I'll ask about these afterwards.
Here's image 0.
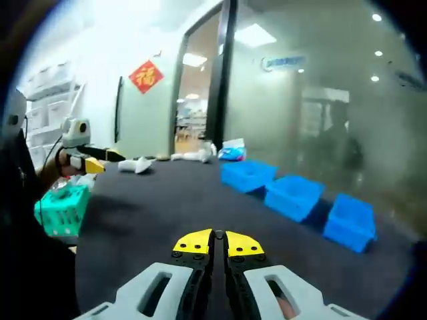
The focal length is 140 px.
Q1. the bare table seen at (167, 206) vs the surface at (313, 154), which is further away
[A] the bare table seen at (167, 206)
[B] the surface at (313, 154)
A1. [B] the surface at (313, 154)

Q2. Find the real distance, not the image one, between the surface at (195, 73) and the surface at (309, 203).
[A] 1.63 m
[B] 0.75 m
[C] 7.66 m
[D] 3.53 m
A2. [A] 1.63 m

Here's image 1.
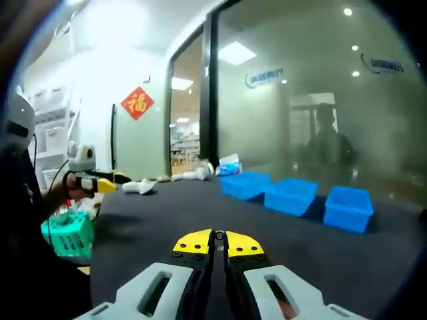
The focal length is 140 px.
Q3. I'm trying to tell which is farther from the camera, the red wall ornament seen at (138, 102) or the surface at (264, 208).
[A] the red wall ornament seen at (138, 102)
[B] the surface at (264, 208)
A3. [A] the red wall ornament seen at (138, 102)

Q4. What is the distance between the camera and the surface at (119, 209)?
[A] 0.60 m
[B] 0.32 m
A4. [B] 0.32 m

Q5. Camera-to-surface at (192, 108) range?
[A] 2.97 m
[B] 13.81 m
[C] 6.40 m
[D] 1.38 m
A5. [D] 1.38 m

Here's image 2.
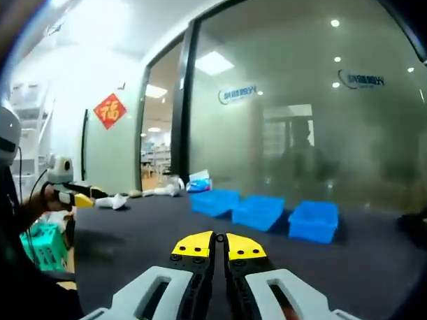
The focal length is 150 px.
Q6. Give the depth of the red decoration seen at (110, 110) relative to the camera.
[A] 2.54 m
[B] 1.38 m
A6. [B] 1.38 m

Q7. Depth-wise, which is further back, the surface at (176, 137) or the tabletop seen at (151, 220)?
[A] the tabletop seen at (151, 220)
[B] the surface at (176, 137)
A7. [B] the surface at (176, 137)

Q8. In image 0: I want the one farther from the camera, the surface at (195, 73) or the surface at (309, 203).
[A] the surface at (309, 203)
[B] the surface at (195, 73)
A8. [B] the surface at (195, 73)

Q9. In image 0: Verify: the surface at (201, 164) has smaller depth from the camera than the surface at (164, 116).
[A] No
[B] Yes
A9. [B] Yes

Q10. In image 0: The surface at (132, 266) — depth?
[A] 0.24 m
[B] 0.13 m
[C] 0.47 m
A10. [B] 0.13 m

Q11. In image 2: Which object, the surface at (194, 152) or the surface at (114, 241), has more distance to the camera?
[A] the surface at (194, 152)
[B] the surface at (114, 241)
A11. [A] the surface at (194, 152)

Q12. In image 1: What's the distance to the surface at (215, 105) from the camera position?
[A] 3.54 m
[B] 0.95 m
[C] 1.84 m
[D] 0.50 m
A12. [B] 0.95 m

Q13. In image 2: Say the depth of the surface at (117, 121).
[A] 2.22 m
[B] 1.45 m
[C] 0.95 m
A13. [B] 1.45 m

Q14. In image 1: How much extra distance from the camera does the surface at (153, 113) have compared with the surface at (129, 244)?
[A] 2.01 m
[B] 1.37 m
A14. [B] 1.37 m

